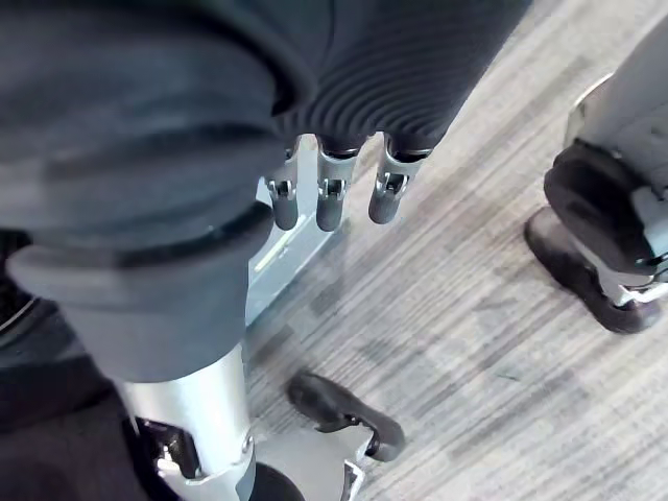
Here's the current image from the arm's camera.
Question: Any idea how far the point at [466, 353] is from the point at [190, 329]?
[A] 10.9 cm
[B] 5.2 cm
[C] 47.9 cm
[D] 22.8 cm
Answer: C

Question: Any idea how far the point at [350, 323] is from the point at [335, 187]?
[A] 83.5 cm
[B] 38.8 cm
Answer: B

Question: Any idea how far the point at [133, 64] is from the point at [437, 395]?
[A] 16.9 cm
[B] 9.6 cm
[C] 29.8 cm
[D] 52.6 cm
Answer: D

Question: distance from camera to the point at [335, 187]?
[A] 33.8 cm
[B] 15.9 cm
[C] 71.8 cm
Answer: B

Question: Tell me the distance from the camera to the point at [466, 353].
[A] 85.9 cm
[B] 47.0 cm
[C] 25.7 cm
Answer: B

